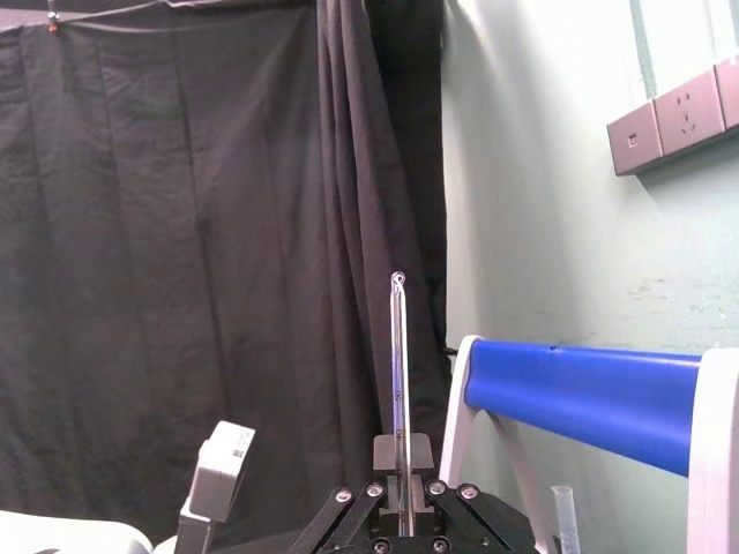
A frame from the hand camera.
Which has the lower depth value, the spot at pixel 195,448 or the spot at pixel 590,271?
The spot at pixel 590,271.
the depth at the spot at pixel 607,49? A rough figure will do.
748 mm.
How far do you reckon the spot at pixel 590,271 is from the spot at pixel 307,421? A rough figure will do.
741 mm.
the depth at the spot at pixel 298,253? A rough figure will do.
1169 mm.
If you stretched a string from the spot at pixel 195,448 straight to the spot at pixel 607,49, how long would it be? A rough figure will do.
1236 mm.
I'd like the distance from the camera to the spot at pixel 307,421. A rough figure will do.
1141 mm.
